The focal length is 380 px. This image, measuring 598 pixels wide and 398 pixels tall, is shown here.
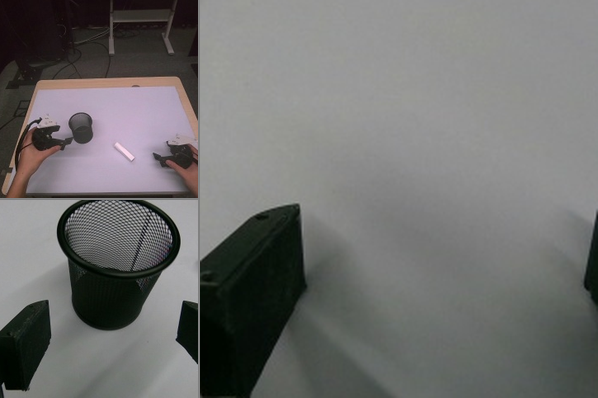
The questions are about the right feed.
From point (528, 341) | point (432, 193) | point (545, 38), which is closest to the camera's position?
point (528, 341)

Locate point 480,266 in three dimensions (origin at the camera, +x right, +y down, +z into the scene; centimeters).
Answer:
(2.2, 1.8, 10.3)

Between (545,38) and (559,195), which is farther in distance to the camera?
(545,38)

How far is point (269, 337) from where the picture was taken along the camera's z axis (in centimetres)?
7.2

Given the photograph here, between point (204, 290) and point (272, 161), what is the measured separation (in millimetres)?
70

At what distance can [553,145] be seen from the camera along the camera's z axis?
0.12 m

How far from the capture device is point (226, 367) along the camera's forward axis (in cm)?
6.1

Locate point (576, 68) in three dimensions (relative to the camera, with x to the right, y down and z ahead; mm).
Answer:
(67, -49, 139)

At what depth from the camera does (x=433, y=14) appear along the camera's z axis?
0.16 meters

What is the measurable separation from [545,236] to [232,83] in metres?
0.12

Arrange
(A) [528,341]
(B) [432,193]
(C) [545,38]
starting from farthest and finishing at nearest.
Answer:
(C) [545,38] > (B) [432,193] > (A) [528,341]

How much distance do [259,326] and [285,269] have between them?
1.3 centimetres

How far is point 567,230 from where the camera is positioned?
0.352ft

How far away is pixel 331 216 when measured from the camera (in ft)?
0.36

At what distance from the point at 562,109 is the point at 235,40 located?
0.13 m

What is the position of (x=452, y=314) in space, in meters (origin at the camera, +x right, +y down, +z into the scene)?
(0.014, 0.030, 0.097)

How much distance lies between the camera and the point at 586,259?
103 mm

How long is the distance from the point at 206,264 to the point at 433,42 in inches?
4.74

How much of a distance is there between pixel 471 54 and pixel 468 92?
2.0cm

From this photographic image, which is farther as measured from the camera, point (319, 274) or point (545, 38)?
point (545, 38)

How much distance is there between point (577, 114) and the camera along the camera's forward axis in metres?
0.13

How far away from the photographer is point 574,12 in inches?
6.10
